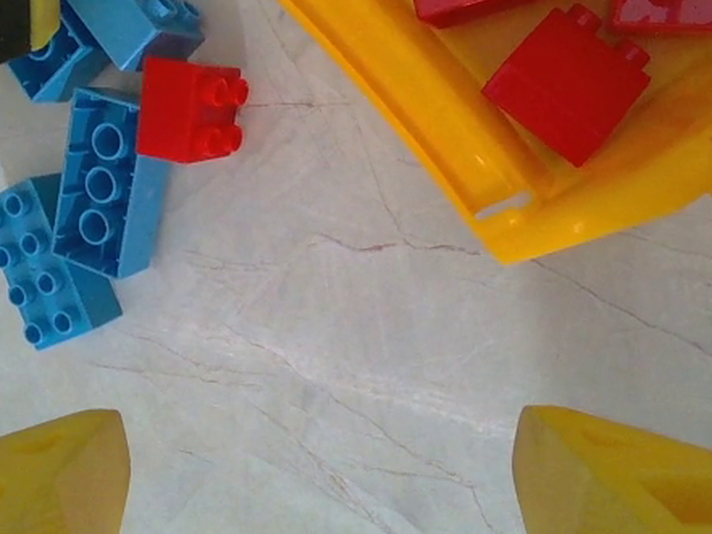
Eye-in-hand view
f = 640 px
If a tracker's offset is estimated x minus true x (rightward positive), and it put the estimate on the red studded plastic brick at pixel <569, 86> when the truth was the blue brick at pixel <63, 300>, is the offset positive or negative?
Positive.

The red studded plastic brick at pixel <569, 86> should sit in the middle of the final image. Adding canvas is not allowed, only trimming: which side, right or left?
Left.

